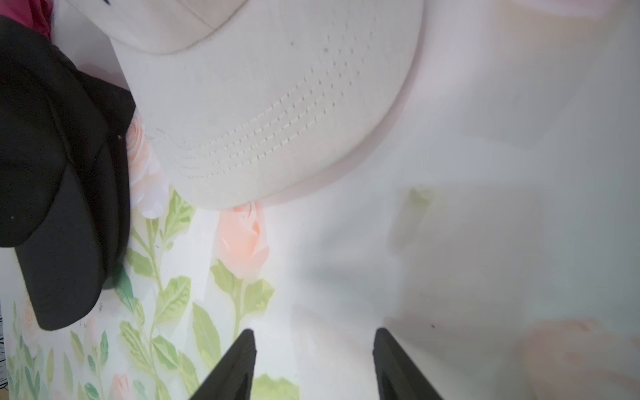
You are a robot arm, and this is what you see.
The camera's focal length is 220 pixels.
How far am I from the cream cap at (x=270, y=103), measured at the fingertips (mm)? 101 millimetres
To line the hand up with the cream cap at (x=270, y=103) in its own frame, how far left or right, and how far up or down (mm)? 22 millimetres to the left, then 82 millimetres up
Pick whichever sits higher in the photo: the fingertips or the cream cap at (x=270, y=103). the cream cap at (x=270, y=103)
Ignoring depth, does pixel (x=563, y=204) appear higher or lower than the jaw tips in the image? higher
